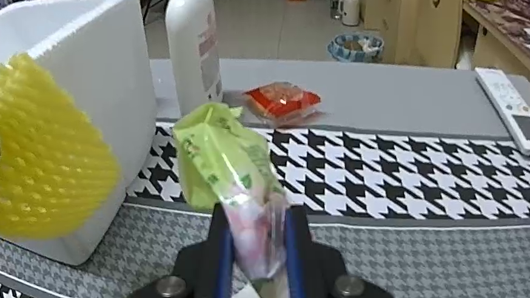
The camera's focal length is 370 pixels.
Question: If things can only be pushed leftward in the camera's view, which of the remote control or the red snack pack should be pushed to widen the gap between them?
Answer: the red snack pack

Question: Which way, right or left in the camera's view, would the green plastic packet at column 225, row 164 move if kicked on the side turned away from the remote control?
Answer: right

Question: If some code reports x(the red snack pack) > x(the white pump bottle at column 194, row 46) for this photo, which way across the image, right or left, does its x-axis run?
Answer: right

